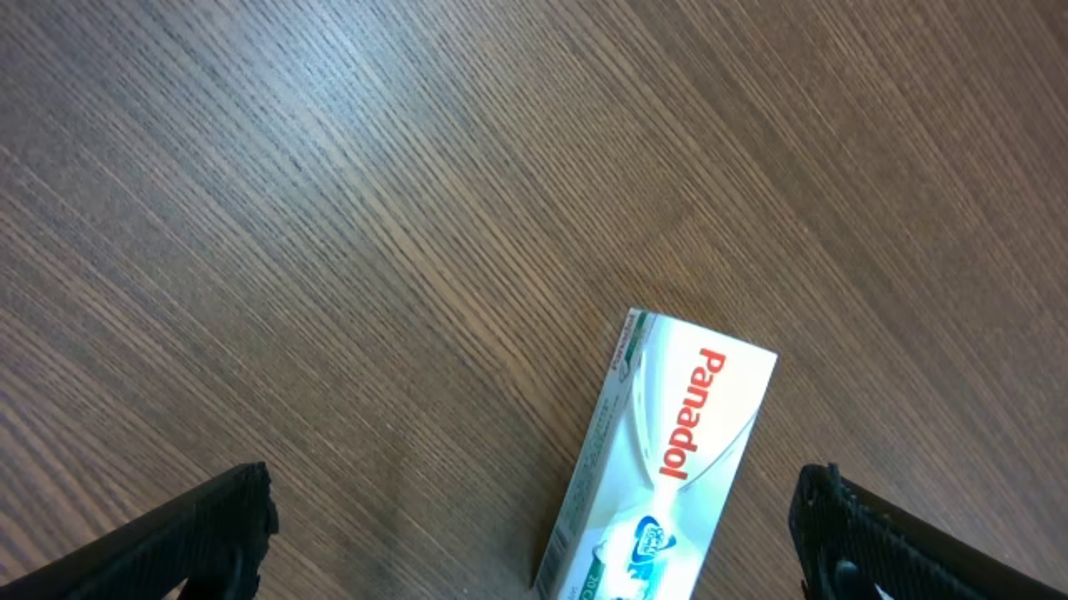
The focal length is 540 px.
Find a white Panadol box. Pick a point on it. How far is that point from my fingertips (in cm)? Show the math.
Where the fingertips would meet: at (530, 492), depth ~ 9.5 cm
White Panadol box: at (688, 377), depth ~ 19.0 cm
Ahead = object depth - fingertip depth = 19.0 - 9.5 = 9.5 cm
Right of the fingertips ~ 5.4 cm
Down from the fingertips ~ -0.7 cm
Distance = sqrt(ahead**2 + right**2 + down**2) = sqrt(9.5**2 + 5.4**2 + (-0.7)**2) = 10.9 cm
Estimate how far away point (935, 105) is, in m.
0.227
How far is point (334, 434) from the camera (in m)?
0.193
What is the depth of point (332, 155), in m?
0.186
